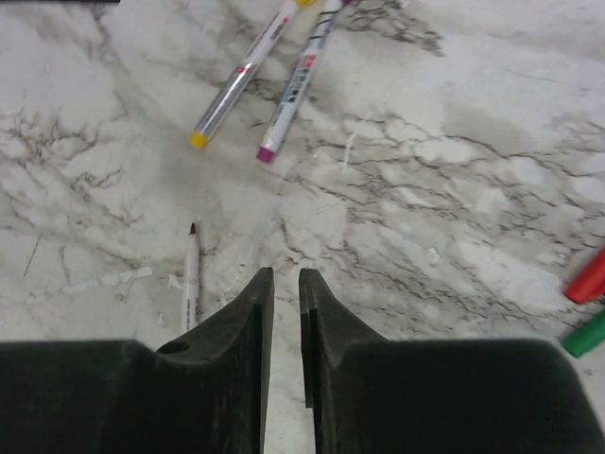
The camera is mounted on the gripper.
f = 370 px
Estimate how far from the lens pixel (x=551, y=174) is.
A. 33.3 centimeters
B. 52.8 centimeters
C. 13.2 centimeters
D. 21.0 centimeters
D
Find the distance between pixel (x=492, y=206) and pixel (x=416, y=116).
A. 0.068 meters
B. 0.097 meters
A
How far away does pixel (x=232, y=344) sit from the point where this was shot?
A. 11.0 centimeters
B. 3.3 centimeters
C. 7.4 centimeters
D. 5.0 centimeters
C
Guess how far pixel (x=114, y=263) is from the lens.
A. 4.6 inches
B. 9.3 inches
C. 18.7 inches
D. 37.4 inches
B
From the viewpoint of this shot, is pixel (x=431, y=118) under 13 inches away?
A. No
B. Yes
B
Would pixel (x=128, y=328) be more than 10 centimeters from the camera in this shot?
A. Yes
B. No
A
